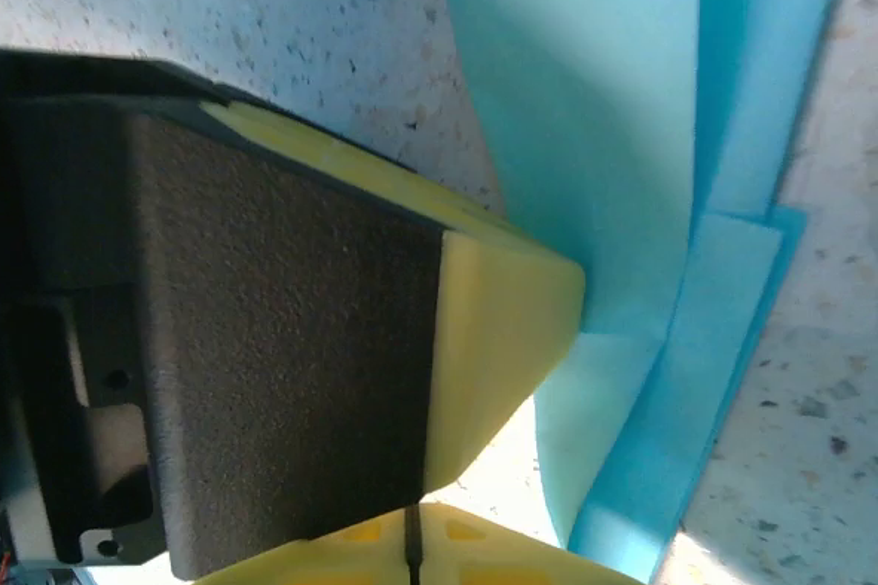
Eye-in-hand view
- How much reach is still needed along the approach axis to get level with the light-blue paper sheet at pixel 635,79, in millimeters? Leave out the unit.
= 25
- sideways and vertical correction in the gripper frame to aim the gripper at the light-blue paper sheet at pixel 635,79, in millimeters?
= right 33; up 66
